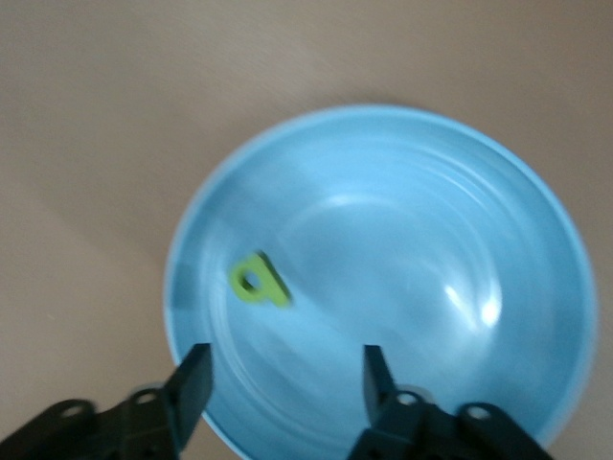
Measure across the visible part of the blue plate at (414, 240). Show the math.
Physical size ≈ 19.5 cm
Edges: (166, 295), (588, 264)
Size in the image = √((588 - 166)² + (295 - 264)²) = 423 px
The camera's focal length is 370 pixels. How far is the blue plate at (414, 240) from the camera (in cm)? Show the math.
Depth = focal length × physical size / size in the image = 370 × 19.5 / 423 = 17.1 cm
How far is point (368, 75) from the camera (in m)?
0.182
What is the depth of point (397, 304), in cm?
19.5
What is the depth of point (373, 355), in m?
0.146
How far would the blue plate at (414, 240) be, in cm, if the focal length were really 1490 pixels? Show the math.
Depth = focal length × physical size / size in the image = 1490 × 19.5 / 423 = 68.7 cm
